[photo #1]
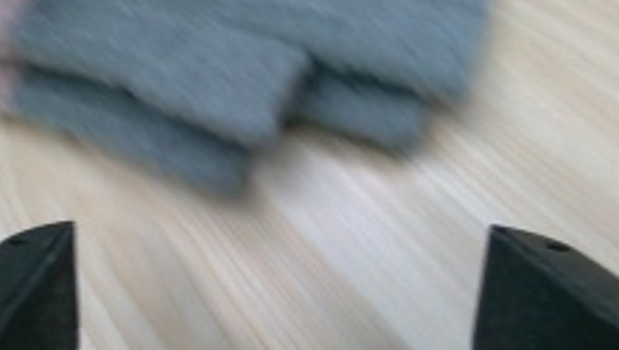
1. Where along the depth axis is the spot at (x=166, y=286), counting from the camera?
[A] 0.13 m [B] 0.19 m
A
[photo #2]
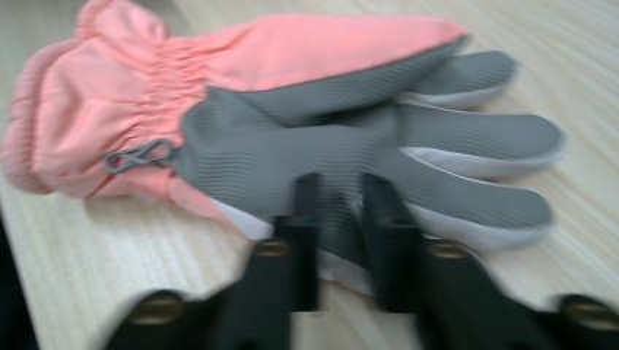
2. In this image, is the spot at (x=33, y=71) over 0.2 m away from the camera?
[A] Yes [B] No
B
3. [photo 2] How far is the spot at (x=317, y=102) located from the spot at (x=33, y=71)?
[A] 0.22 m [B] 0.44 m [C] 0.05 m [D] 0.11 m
D
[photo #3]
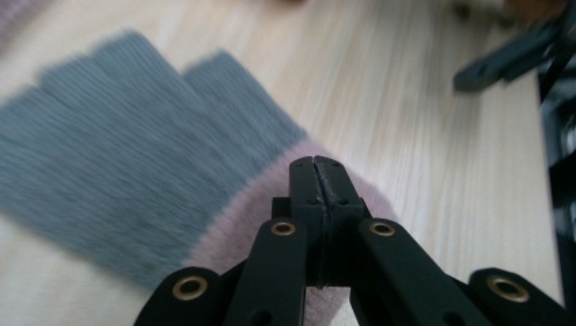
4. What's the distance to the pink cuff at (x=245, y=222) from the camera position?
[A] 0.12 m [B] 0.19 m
A
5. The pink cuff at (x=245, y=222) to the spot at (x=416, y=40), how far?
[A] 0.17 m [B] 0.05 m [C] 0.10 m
A
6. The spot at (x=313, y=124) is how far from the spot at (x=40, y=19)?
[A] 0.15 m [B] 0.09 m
A
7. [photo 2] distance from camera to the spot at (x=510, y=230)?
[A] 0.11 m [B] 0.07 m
A
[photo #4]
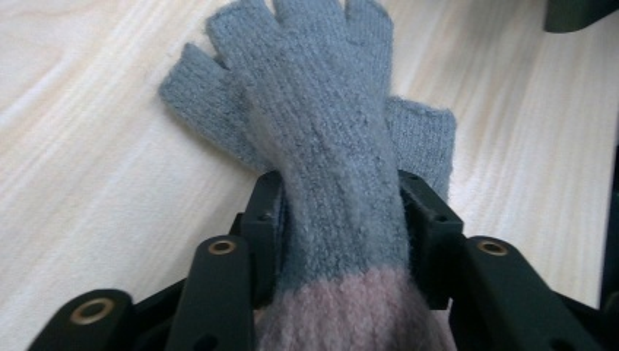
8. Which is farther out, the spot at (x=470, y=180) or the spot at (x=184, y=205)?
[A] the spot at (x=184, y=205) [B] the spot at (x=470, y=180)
B
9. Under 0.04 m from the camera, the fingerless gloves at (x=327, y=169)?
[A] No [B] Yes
A
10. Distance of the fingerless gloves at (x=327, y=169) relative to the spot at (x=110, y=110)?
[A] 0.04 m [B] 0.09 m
B
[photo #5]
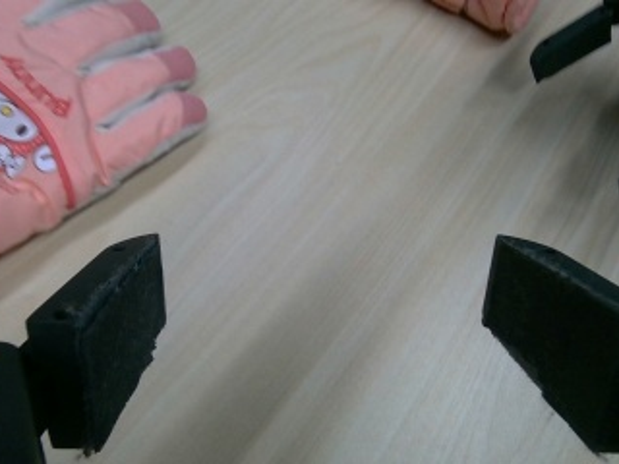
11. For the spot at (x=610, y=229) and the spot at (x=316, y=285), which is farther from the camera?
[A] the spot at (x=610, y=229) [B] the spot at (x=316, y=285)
A
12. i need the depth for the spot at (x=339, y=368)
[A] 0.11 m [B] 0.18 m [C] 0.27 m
B
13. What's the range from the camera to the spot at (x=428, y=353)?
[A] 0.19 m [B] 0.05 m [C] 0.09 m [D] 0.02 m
A
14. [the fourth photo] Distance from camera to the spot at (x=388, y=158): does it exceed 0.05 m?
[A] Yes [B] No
A
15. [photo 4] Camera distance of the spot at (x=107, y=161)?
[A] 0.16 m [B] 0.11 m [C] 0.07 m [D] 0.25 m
B
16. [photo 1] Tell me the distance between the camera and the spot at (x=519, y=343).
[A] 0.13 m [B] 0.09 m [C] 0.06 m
B
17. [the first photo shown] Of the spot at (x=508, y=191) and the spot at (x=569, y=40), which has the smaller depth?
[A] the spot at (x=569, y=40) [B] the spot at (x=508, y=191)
B
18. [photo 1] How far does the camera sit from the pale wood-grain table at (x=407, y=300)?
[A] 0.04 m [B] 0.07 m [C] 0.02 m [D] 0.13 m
D
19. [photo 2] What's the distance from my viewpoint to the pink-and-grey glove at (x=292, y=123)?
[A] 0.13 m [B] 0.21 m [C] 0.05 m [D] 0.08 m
A
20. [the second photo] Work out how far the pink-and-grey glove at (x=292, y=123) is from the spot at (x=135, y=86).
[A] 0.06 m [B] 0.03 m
A
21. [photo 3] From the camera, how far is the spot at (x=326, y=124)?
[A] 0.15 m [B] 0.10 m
A
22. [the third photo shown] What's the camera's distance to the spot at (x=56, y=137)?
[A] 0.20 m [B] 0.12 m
B
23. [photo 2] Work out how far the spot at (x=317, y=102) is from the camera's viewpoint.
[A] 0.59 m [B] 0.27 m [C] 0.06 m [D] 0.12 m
D
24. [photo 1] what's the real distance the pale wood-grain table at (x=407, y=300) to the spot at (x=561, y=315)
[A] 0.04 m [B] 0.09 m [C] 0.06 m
C
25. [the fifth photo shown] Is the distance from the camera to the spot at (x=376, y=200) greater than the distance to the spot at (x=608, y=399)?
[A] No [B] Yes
B
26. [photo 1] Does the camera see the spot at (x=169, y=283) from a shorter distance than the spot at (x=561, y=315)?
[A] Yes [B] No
B
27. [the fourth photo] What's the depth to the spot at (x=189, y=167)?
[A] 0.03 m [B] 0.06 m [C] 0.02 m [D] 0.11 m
D
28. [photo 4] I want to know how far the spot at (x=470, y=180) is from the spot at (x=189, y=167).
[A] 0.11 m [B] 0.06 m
A
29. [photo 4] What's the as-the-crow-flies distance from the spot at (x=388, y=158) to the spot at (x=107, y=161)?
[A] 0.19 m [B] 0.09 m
B
